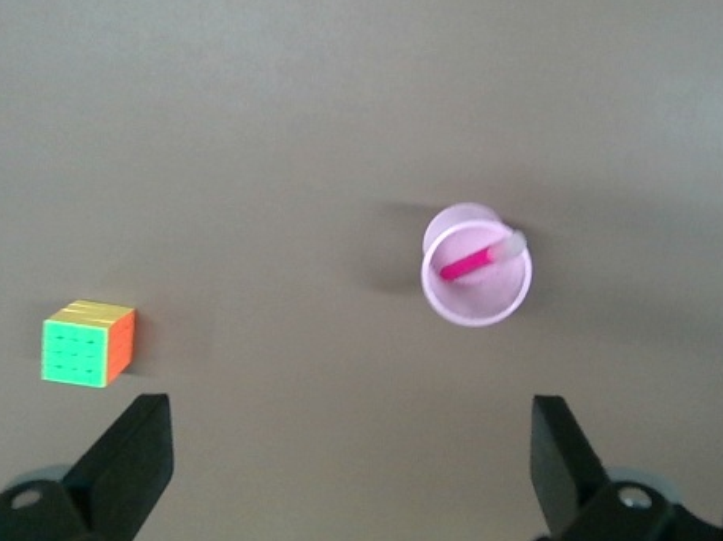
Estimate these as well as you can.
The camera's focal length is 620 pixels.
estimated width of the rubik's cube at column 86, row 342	8.0 cm
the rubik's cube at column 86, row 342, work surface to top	5.8 cm
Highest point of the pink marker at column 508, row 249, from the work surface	10.7 cm
